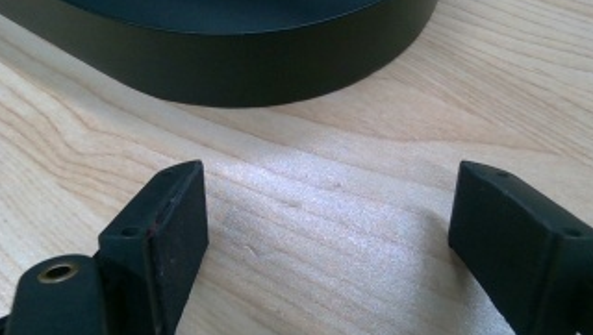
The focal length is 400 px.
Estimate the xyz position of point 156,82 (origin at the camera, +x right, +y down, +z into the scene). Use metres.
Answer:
(-0.041, -0.025, 0.120)

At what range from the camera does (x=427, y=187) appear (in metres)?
0.111

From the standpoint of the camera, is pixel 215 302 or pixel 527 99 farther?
pixel 527 99

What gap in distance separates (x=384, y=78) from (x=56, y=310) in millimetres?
110

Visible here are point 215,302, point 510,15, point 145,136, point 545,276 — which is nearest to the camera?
point 545,276

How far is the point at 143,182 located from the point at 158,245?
0.180 ft

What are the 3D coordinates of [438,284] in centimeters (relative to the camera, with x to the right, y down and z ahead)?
(3.5, 2.9, 9.8)

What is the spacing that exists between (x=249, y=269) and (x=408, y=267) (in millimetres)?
40

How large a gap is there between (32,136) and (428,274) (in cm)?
12.0

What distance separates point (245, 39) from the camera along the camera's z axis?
0.327ft

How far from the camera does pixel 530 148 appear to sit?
11.7 centimetres

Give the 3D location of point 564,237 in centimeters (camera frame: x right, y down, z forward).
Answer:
(4.2, 1.1, 6.2)

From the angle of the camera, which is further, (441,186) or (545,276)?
(441,186)

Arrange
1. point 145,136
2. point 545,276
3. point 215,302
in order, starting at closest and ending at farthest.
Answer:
point 545,276 → point 215,302 → point 145,136

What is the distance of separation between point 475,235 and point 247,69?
0.227 feet

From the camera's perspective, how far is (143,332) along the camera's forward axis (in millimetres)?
63

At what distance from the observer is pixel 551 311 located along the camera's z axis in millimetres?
65

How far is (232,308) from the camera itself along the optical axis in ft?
0.314

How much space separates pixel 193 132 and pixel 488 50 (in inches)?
3.99

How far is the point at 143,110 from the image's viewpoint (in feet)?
0.409

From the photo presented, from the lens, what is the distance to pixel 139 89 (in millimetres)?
127

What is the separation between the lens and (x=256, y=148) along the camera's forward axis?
11.8cm

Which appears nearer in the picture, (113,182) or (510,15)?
(113,182)
